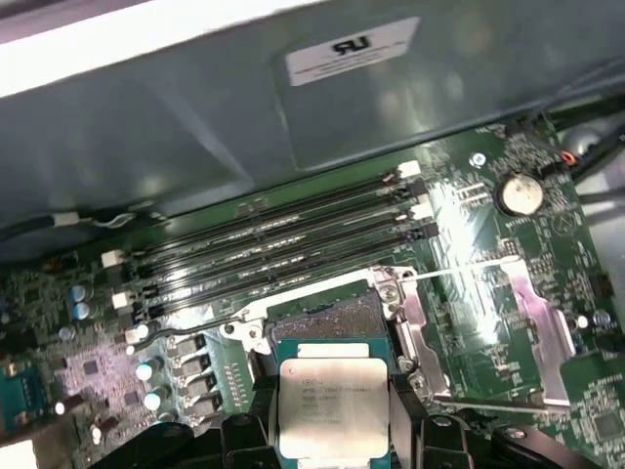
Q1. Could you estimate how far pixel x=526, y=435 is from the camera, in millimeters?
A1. I'd estimate 103 millimeters.

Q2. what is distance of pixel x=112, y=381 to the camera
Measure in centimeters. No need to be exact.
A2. Pixel x=112, y=381 sits about 20 centimeters away.

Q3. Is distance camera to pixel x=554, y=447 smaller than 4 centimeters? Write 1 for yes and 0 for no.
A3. 0

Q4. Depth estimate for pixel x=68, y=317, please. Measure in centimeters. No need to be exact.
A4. That's 20 centimeters.

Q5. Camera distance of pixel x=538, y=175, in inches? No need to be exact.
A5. Looks like 8 inches.

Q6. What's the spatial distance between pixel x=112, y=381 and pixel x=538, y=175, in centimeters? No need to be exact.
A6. 24 centimeters or so.

